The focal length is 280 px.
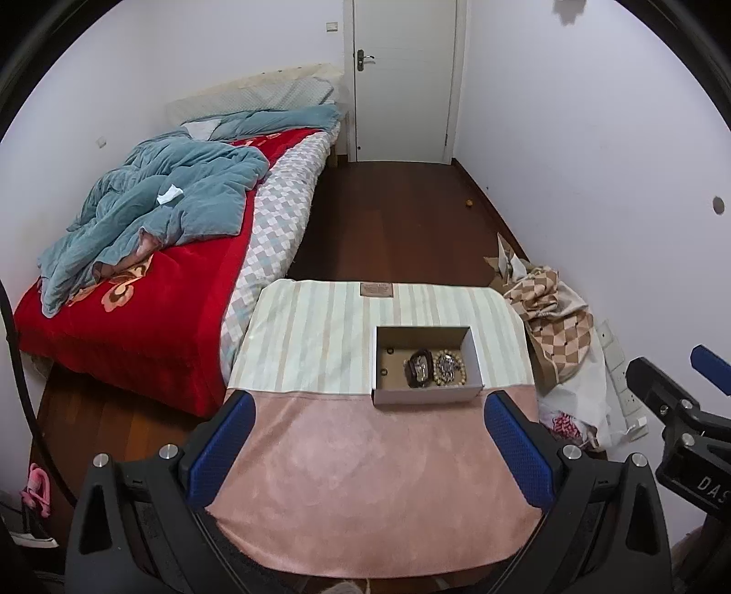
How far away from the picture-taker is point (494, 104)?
4.249 feet

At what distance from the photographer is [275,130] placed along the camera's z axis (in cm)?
146.9

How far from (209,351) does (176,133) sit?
180.3cm

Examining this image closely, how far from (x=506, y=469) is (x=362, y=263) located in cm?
115.2

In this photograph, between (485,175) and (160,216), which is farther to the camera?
(485,175)

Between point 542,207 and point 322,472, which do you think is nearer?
point 322,472

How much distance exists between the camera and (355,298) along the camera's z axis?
0.620 metres

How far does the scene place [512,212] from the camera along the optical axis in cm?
140.2

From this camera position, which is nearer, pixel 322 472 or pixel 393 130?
pixel 322 472

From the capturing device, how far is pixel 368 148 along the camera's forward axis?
216.7cm

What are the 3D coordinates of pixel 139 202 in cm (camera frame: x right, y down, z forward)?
(-83.6, -39.3, 70.9)

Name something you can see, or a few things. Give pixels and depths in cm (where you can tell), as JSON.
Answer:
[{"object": "small open cardboard box", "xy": [383, 341]}, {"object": "shut white door", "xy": [402, 78], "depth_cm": 163.7}, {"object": "bed", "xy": [137, 283], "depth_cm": 58.4}, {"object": "dark bracelet", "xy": [419, 368]}]

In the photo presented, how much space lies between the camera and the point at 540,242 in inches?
45.97

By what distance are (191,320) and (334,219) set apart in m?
1.279

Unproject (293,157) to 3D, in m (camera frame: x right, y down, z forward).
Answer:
(-0.349, -0.717, 1.141)

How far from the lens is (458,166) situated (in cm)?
213.6

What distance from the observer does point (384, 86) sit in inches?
66.69

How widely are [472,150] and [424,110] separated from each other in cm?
53.7
